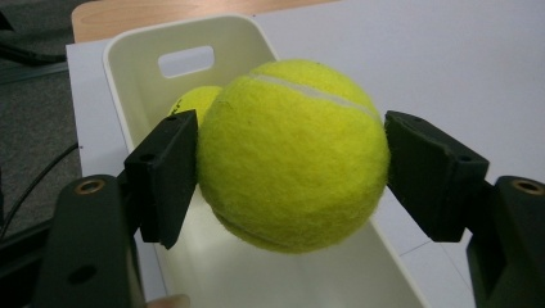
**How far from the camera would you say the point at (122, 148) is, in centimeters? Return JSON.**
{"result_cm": 23.9}

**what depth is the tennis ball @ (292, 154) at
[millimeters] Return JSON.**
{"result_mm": 67}

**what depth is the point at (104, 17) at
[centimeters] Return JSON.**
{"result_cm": 34.5}

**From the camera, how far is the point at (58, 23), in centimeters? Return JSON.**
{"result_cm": 128.5}

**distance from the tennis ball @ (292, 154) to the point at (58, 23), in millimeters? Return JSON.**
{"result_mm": 1688}

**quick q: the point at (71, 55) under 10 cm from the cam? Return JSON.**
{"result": false}

